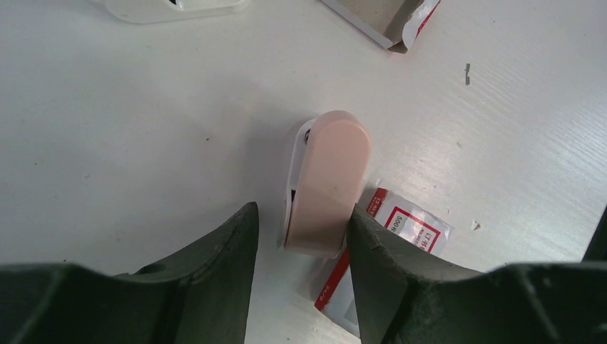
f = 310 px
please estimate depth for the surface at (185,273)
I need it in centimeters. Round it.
approx. 7cm
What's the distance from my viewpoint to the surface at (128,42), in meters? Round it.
approx. 0.15m
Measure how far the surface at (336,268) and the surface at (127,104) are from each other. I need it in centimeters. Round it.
approx. 13cm
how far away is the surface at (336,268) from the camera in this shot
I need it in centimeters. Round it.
approx. 15cm
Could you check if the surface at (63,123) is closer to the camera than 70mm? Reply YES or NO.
NO
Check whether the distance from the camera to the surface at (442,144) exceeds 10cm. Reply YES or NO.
YES
